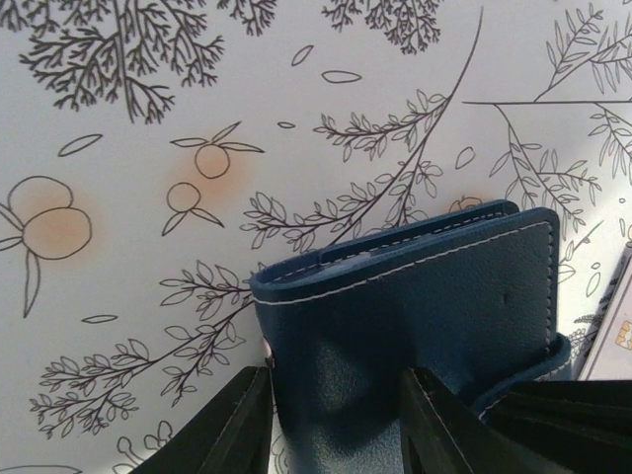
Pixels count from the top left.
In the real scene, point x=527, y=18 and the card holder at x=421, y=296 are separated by 7.7cm, point to point.
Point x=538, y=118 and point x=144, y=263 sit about 10.6cm from each other.
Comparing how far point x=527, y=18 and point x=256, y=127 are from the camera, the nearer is point x=256, y=127.
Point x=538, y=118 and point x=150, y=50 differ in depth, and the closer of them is point x=150, y=50.
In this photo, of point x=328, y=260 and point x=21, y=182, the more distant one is point x=328, y=260.
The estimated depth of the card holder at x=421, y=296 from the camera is 9.0cm.
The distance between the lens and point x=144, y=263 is 8.4cm.
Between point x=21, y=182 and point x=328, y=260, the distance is 5.9cm.
